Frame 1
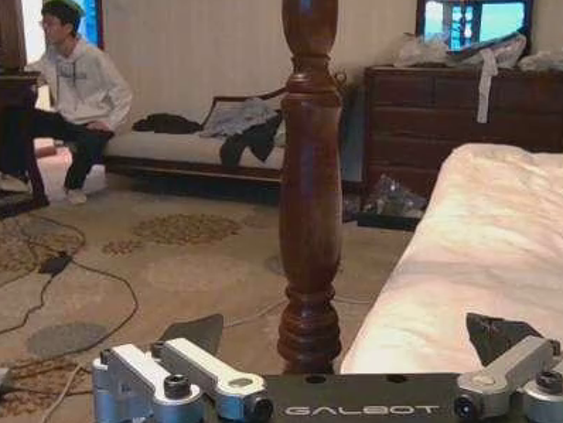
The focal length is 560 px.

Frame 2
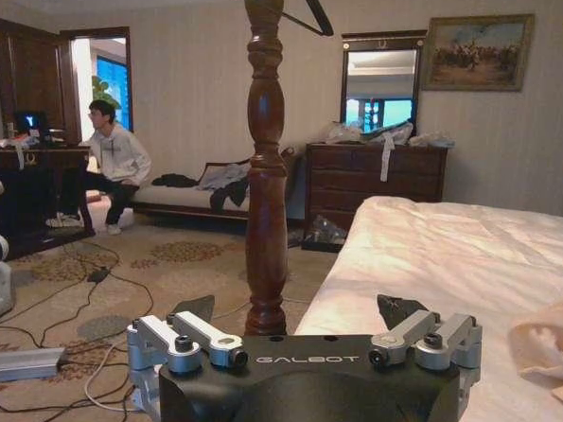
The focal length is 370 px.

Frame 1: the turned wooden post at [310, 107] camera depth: 0.8 m
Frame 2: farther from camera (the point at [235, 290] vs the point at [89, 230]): The point at [89, 230]
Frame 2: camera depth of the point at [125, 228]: 3.7 m
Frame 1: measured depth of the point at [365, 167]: 3.4 m
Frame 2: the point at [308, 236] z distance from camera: 3.3 m
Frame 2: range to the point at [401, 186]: 3.2 m
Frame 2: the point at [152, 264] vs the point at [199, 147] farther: The point at [199, 147]
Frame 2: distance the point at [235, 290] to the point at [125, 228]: 1.9 m
